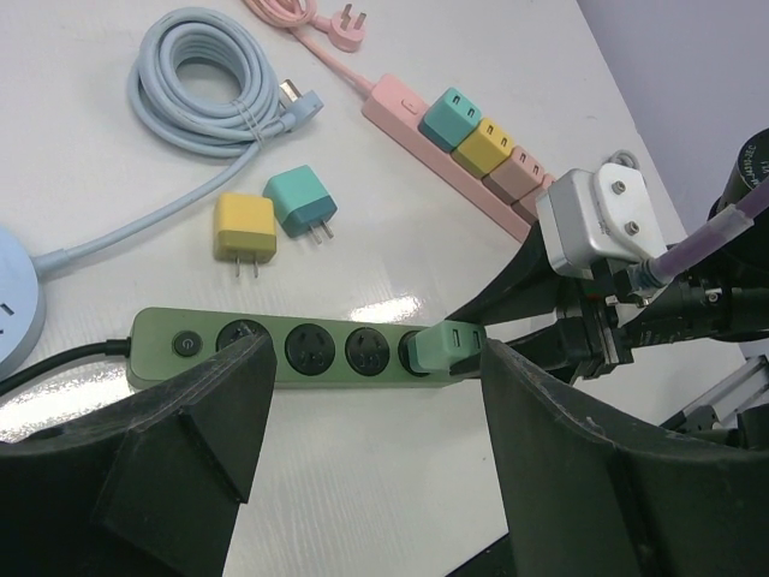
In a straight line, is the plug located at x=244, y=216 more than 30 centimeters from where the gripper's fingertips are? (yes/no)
No

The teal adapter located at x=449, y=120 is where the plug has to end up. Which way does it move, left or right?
right

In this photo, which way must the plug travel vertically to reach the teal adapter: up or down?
up

